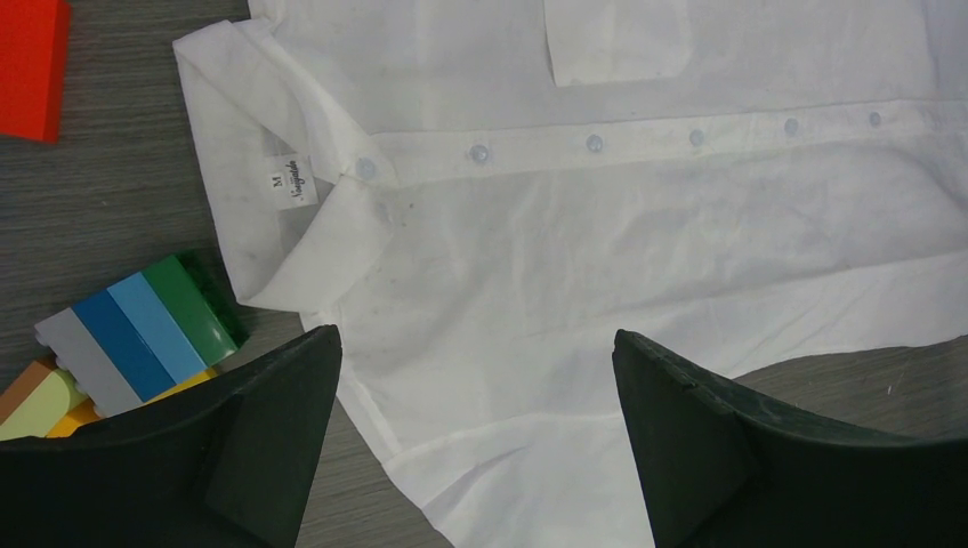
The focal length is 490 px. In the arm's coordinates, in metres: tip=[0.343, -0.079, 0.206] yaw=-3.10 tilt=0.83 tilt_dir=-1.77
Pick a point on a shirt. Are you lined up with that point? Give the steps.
Shirt: pixel (515, 177)
Spot straight below the gripper: (405, 281)
Error right in the picture ≈ 0.074 m
Error up in the picture ≈ 0.071 m
Picture right, in the arm's axes = (cos(yaw), sin(yaw)) = (cos(-3.10), sin(-3.10)) = (-0.999, -0.042)
Picture up, in the arm's axes = (-sin(yaw), cos(yaw)) = (0.042, -0.999)
Move = error right · picture right + error up · picture up = 0.074 · (-0.999, -0.042) + 0.071 · (0.042, -0.999) = (-0.071, -0.074) m
Target = tip + move = (0.343, -0.079) + (-0.071, -0.074) = (0.272, -0.153) m
Distance to move = √((-0.071)² + (-0.074)²) = 0.103 m
Lined up (within 0.02 m)? 0.103 ≥ 0.02, so no
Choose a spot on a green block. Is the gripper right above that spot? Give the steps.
Green block: pixel (186, 290)
Spot straight below the gripper: (405, 281)
Error right in the picture ≈ -0.123 m
Error up in the picture ≈ 0.000 m
Picture right, in the arm's axes = (cos(yaw), sin(yaw)) = (cos(-3.10), sin(-3.10)) = (-0.999, -0.042)
Picture up, in the arm's axes = (-sin(yaw), cos(yaw)) = (0.042, -0.999)
Move = error right · picture right + error up · picture up = -0.123 · (-0.999, -0.042) + 0.000 · (0.042, -0.999) = (0.123, 0.005) m
Target = tip + move = (0.343, -0.079) + (0.123, 0.005) = (0.466, -0.074) m
Distance to move = √(0.123² + 0.005²) = 0.123 m
Lined up (within 0.02 m)? 0.123 ≥ 0.02, so no
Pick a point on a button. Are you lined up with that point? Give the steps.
Button: pixel (593, 143)
Spot straight below the gripper: (405, 281)
Error right in the picture ≈ 0.131 m
Error up in the picture ≈ 0.097 m
Picture right, in the arm's axes = (cos(yaw), sin(yaw)) = (cos(-3.10), sin(-3.10)) = (-0.999, -0.042)
Picture up, in the arm's axes = (-sin(yaw), cos(yaw)) = (0.042, -0.999)
Move = error right · picture right + error up · picture up = 0.131 · (-0.999, -0.042) + 0.097 · (0.042, -0.999) = (-0.127, -0.102) m
Target = tip + move = (0.343, -0.079) + (-0.127, -0.102) = (0.216, -0.181) m
Distance to move = √((-0.127)² + (-0.102)²) = 0.163 m
Lined up (within 0.02 m)? 0.163 ≥ 0.02, so no
